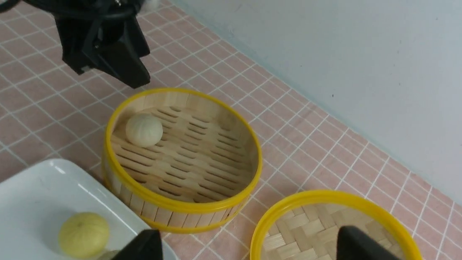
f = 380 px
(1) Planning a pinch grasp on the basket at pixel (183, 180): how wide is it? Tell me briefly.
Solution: About 0.226 meters across.
